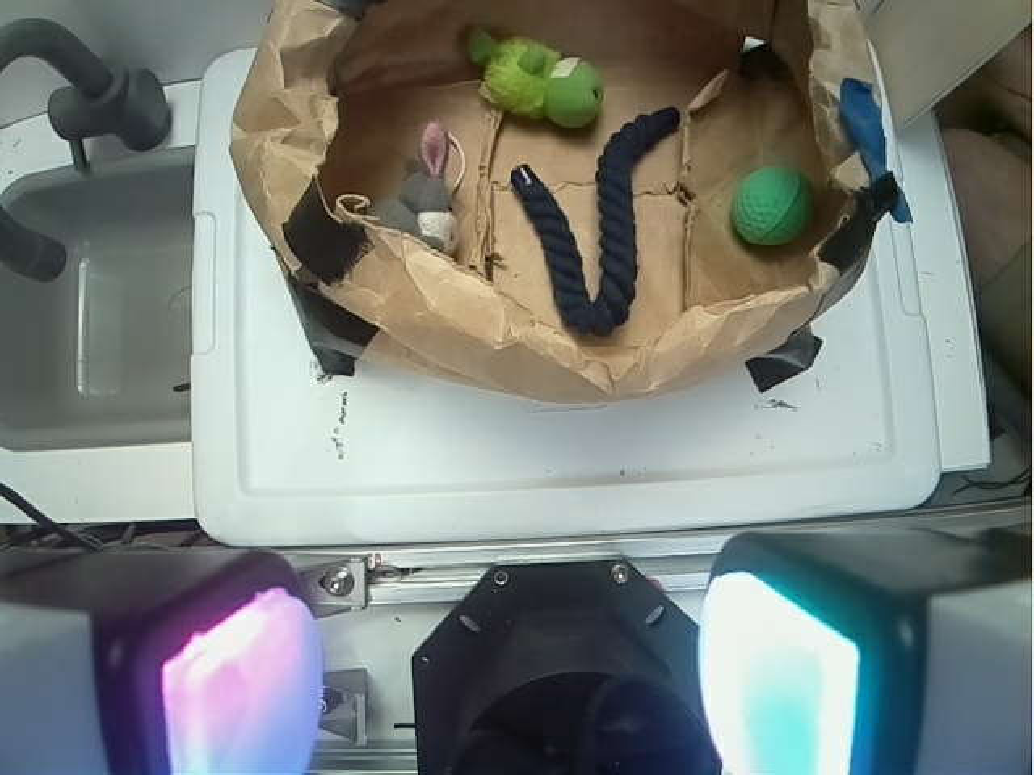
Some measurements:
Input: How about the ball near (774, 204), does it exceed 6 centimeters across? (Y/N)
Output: N.
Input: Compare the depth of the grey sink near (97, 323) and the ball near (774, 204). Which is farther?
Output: grey sink
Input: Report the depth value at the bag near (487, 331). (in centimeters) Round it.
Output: 17
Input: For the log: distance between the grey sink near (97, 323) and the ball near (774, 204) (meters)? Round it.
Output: 0.40
